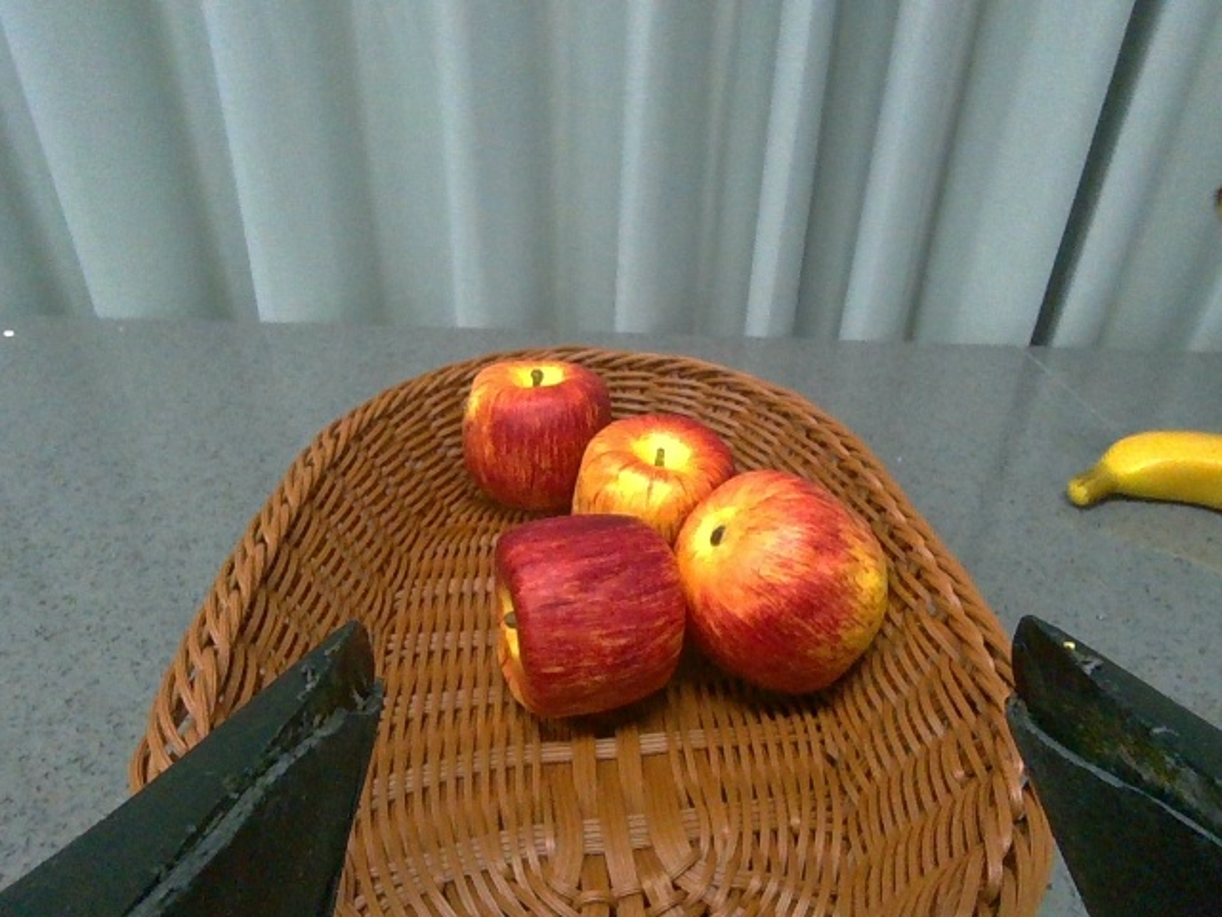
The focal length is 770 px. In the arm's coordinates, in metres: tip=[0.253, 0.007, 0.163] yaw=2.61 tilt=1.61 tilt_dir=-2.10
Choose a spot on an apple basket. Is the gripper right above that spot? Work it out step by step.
Apple basket: pixel (289, 554)
Where the gripper would land: below the picture
Error right in the picture ≈ -0.119 m
Error up in the picture ≈ 0.141 m
Picture right, in the arm's axes = (cos(yaw), sin(yaw)) = (cos(2.61), sin(2.61)) = (-0.862, 0.507)
Picture up, in the arm's axes = (-sin(yaw), cos(yaw)) = (-0.507, -0.862)
Move = error right * picture right + error up * picture up = -0.119 * (-0.862, 0.507) + 0.141 * (-0.507, -0.862) = (0.031, -0.182) m
New position = tip + move = (0.253, 0.007) + (0.031, -0.182) = (0.284, -0.175) m
Distance to move = sqrt(0.031^2 + (-0.182)^2) = 0.185 m
Lined up (within 0.02 m)? 0.185 >= 0.02, so no
